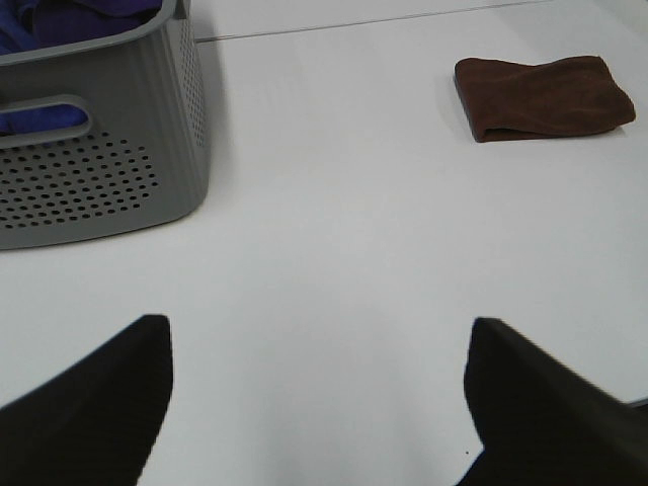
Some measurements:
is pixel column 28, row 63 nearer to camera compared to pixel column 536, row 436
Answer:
no
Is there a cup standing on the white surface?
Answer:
No, there isn't
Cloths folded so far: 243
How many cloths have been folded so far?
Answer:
243 cloths
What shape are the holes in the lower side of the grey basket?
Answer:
Small and round
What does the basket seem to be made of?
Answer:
It seems to be made of plastic.
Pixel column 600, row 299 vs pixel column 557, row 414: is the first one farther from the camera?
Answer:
yes
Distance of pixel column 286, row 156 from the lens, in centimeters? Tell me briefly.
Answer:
The distance from the camera to pixel column 286, row 156 is 53.2 centimetres.
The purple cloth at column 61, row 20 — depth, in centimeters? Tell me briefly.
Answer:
The purple cloth at column 61, row 20 has a depth from the camera of 48.3 centimetres.
